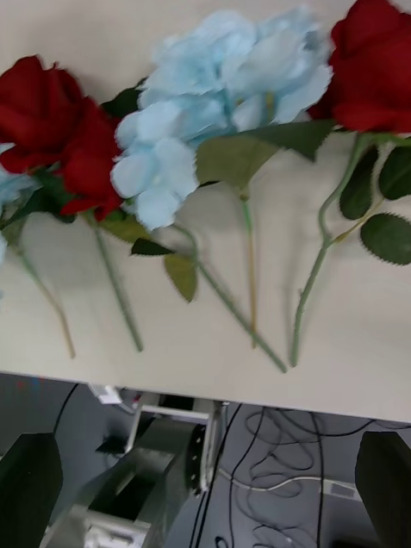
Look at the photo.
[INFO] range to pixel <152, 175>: 8.8 inches.
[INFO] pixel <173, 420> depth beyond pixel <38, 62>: 20.5 inches.
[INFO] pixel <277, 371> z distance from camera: 15.1 inches.
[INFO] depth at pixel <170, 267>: 13.6 inches.
